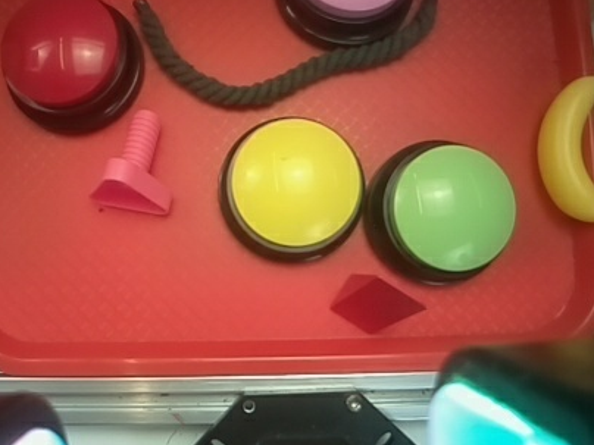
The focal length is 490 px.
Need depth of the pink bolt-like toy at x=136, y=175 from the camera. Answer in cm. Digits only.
26.8

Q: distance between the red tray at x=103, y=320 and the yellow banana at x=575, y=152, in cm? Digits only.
30.2

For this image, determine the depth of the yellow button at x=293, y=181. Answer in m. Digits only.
0.271

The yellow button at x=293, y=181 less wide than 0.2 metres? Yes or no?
yes

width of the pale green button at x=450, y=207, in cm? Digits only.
7.1

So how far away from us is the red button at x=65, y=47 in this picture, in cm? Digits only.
27.3

